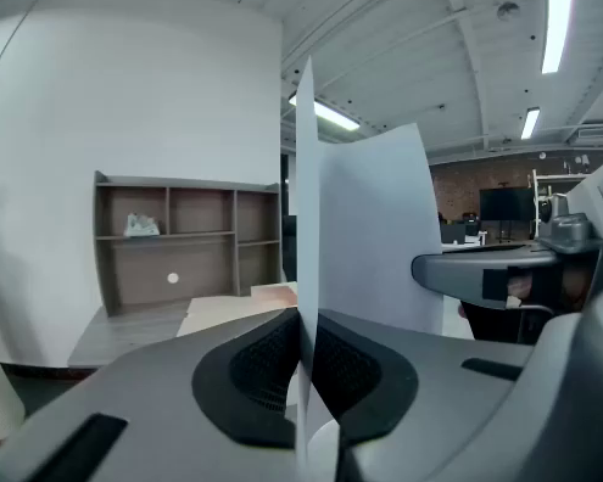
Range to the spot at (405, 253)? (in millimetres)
Roughly 145 mm.
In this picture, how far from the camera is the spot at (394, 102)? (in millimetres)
Around 2253 mm.
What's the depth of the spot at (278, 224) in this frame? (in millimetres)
The spot at (278, 224) sits about 1023 mm away.
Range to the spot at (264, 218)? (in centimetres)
Approximately 109.1 cm.
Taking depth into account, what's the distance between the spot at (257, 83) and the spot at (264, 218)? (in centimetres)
I get 91.7 cm.
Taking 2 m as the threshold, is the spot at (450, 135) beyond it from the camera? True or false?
True.
